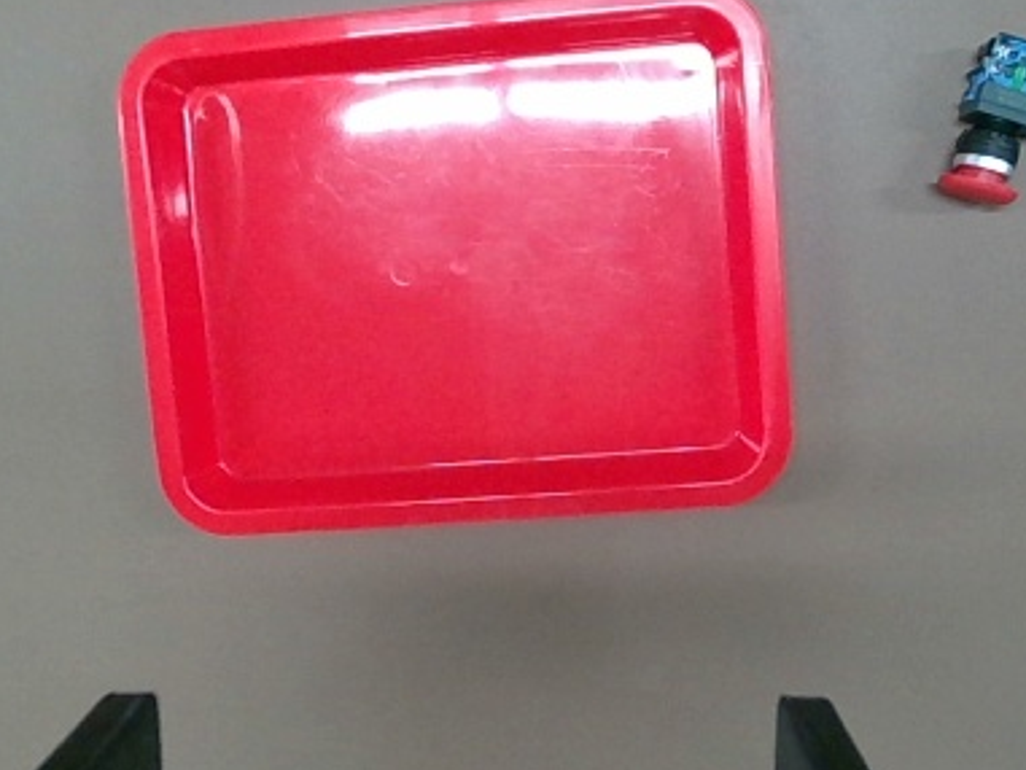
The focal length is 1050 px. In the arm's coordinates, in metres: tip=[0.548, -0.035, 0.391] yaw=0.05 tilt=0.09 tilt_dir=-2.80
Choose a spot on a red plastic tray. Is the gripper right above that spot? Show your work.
Red plastic tray: at (459, 246)
Spot straight below the gripper: (579, 356)
Offset right in the image ~ -0.063 m
Offset up in the image ~ 0.059 m
Image right, in the arm's axes = (cos(yaw), sin(yaw)) = (cos(0.05), sin(0.05)) = (0.999, 0.050)
Image up, in the arm's axes = (-sin(yaw), cos(yaw)) = (-0.050, 0.999)
Move = offset right * image right + offset up * image up = -0.063 * (0.999, 0.050) + 0.059 * (-0.050, 0.999) = (-0.066, 0.056) m
New position = tip + move = (0.548, -0.035) + (-0.066, 0.056) = (0.482, 0.021) m
Length of the move = sqrt((-0.066)**2 + 0.056**2) = 0.087 m
Lined up (within 0.02 m)? 0.087 >= 0.02, so no
